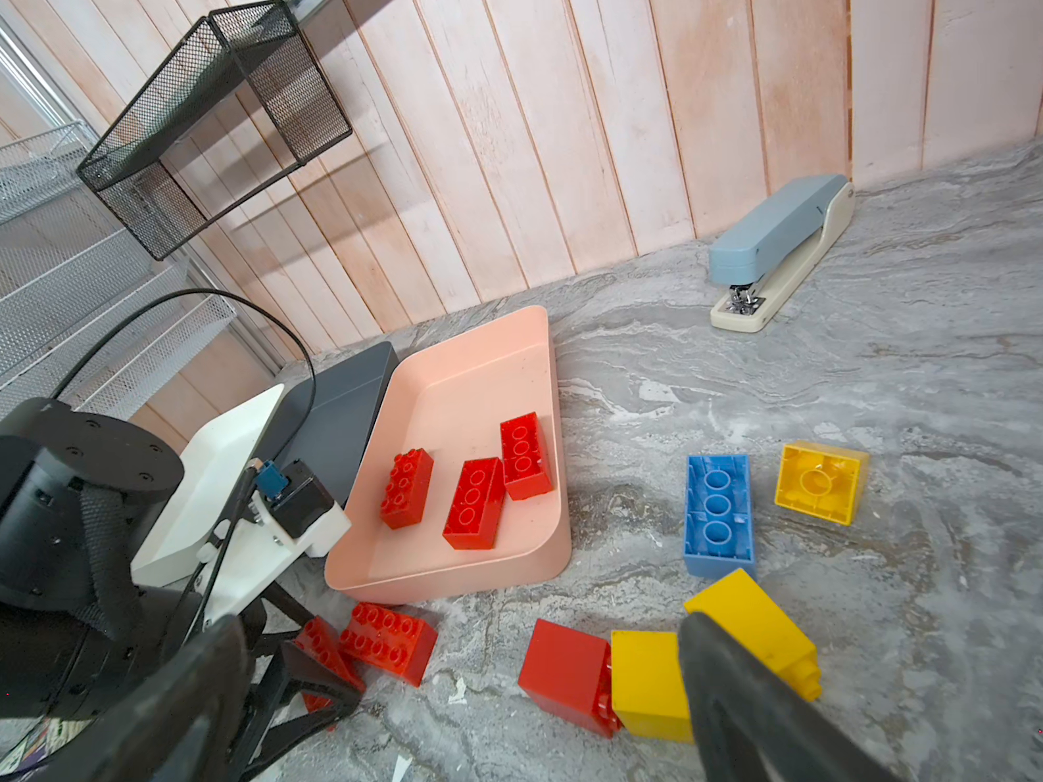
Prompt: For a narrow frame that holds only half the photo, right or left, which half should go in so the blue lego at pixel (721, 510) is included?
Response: Right.

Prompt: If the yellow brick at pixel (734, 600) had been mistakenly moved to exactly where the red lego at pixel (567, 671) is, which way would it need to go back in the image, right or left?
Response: Right.

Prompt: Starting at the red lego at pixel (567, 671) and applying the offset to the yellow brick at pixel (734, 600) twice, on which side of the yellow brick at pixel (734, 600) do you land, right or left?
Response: Right.

